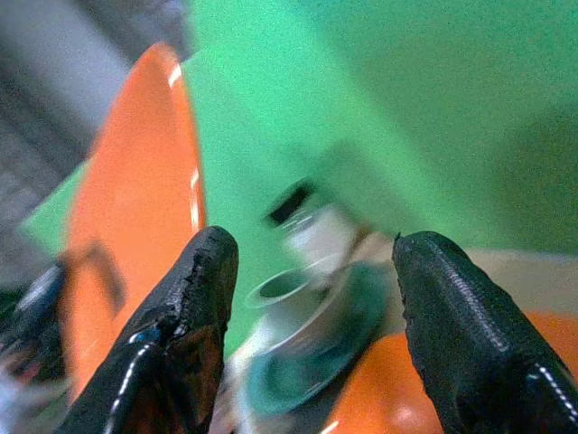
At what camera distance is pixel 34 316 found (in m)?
0.298

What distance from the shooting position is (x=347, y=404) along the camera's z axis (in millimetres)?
294

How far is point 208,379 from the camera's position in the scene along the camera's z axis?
0.226 feet

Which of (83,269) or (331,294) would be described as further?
(331,294)

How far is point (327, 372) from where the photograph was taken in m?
0.392

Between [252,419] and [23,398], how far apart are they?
256 millimetres

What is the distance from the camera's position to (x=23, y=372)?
0.300m

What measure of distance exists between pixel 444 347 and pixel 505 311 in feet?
0.046

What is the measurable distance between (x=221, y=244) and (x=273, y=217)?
534 millimetres

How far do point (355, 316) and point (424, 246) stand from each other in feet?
1.210

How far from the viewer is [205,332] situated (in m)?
0.067

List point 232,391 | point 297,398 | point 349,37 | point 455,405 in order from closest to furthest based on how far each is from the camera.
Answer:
point 455,405 < point 349,37 < point 297,398 < point 232,391

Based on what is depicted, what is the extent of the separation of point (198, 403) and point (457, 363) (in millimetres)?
48

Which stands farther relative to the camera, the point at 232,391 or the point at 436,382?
the point at 232,391

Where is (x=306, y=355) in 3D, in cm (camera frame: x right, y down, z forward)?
(2.0, 17.2, 43.9)

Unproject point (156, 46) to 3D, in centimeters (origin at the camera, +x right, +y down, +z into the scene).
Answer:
(-7.5, -9.3, 20.4)

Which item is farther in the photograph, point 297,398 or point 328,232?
point 328,232

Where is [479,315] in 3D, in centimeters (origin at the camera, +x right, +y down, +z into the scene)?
(3.3, 1.8, 6.3)

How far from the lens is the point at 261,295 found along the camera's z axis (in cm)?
49.7

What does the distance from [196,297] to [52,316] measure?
307 mm

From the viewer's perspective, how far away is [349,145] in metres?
0.400

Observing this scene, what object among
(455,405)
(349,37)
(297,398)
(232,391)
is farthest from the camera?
(232,391)

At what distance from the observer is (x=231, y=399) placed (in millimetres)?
544
